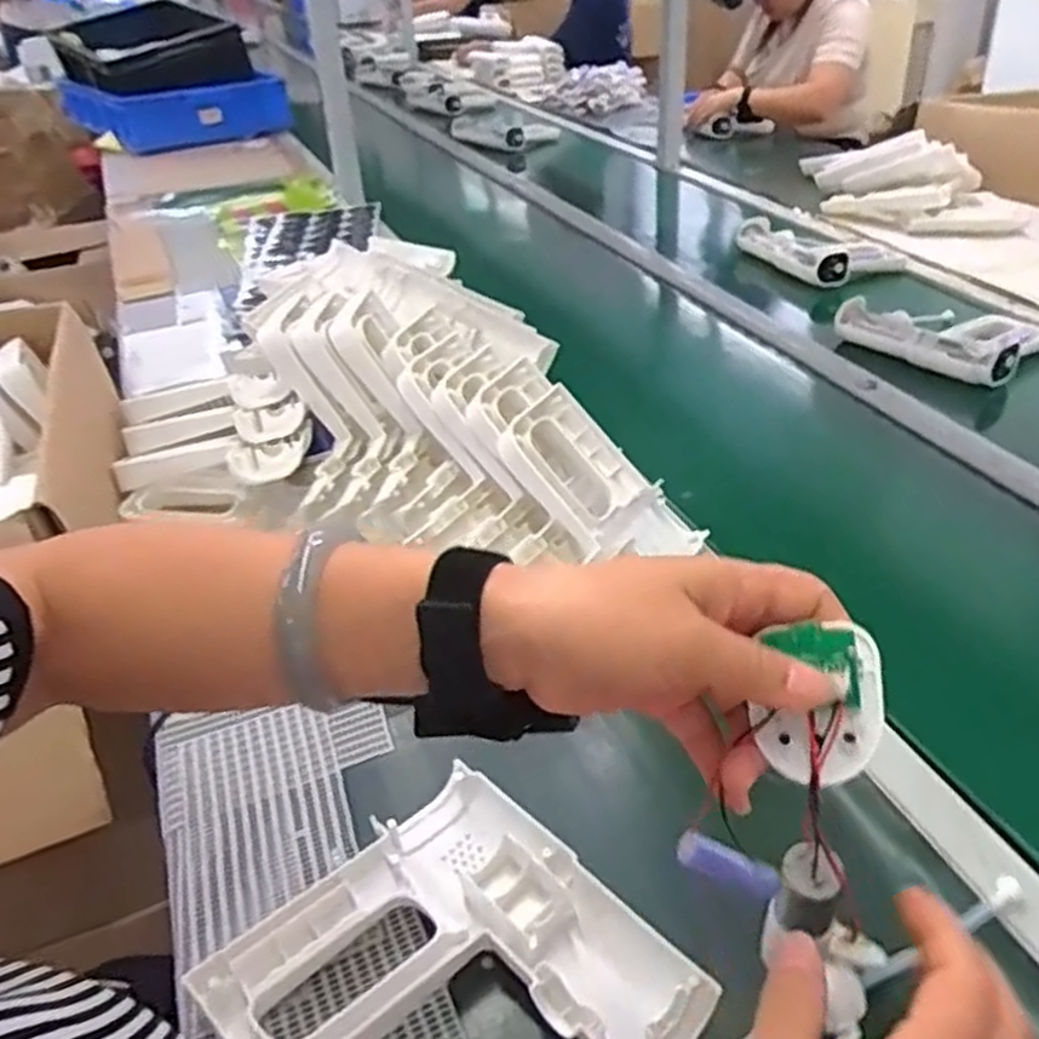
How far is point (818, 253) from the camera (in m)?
1.346
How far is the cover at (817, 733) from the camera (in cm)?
32.8
